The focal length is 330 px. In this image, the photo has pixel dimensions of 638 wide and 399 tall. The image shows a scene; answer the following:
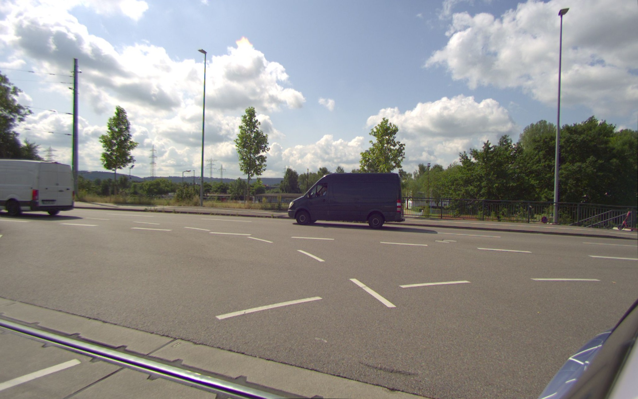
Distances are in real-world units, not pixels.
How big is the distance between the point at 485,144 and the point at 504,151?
2514 mm

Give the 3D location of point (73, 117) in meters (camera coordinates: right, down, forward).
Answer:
(-21.66, -6.75, 29.57)

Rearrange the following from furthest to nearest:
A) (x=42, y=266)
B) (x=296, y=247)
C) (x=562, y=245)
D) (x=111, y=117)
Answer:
(x=111, y=117) → (x=562, y=245) → (x=296, y=247) → (x=42, y=266)

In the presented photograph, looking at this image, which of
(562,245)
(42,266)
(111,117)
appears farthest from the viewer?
(111,117)

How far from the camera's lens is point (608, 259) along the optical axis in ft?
29.1

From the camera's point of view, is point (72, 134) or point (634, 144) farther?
point (634, 144)

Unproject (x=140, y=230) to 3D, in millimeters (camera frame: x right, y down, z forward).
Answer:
(-6112, 1192, 11556)

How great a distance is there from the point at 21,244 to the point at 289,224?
9.91 metres

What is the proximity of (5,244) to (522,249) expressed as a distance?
14285mm

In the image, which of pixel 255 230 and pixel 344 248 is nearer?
pixel 344 248

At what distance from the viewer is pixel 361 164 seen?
2398 centimetres

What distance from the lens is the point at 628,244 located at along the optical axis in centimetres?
1244

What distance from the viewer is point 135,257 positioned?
7.09 m

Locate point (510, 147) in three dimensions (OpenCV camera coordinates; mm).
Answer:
(27159, -6449, 45726)

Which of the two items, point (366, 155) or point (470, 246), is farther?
point (366, 155)

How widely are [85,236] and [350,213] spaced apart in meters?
10.5

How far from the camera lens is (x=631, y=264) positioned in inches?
327

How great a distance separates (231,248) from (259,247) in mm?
733

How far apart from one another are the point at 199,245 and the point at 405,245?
6.08m

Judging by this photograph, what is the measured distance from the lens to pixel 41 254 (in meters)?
7.04

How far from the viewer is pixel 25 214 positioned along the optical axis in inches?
589

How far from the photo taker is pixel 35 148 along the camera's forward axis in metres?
38.9

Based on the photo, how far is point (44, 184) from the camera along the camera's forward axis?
14808mm
